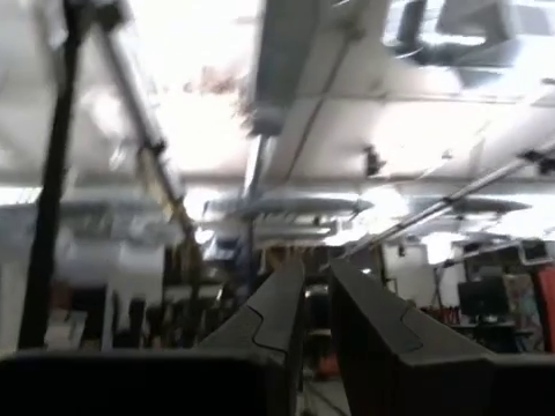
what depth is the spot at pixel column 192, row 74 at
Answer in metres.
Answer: Approx. 2.57 m
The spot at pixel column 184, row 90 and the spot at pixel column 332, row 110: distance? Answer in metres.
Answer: Approx. 1.25 m
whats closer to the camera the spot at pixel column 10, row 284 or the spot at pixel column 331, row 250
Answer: The spot at pixel column 10, row 284
